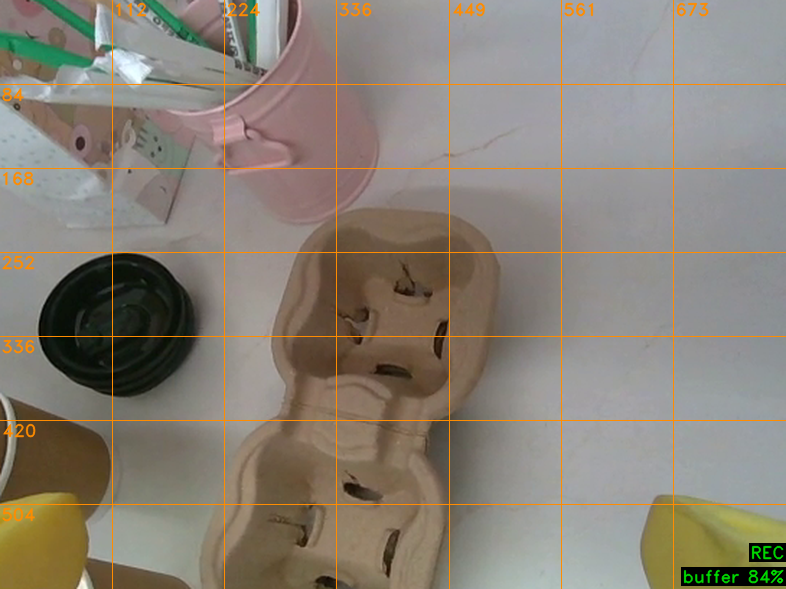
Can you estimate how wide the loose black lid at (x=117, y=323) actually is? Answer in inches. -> 3.5 in
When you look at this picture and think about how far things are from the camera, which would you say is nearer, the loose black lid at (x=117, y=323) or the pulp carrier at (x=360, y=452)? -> the pulp carrier
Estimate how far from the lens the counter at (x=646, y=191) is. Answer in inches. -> 11.8 in
